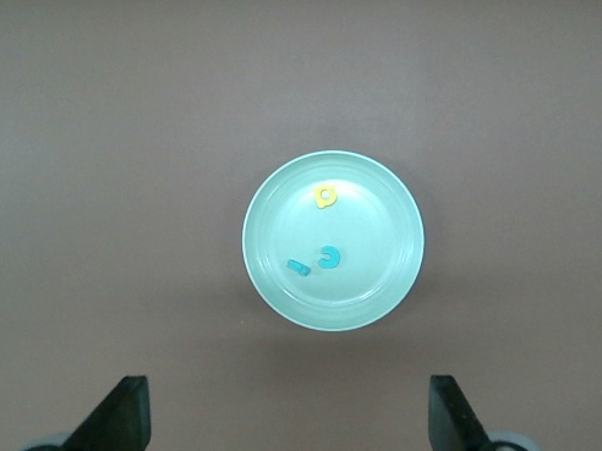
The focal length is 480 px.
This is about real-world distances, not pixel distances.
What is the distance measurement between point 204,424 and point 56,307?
0.734 ft

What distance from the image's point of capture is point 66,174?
56.3 centimetres

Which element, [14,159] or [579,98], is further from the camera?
[14,159]

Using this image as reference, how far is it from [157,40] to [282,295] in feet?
1.066

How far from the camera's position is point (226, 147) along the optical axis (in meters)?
0.545

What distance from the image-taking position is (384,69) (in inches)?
20.63

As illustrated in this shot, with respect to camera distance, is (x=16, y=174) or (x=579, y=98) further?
(x=16, y=174)

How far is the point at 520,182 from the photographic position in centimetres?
51.9

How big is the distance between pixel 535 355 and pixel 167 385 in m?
0.427

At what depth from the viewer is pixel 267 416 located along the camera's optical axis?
0.562m

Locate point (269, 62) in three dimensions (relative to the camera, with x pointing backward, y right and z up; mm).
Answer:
(-534, -35, 185)

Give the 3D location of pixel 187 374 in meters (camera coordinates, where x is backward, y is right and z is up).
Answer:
(-0.567, -0.132, -0.174)

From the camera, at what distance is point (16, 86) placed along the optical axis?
56.1 cm

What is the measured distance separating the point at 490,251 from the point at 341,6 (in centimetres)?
32.3

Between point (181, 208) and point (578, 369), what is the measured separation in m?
0.489

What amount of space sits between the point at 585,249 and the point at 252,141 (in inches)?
15.57

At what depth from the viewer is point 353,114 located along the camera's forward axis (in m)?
0.531

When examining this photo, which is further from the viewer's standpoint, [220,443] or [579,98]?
[220,443]

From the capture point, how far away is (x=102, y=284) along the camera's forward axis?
1.866ft

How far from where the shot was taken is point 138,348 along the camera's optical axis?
1.870 ft

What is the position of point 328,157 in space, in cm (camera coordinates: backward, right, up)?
(-51.5, 3.0, 7.5)
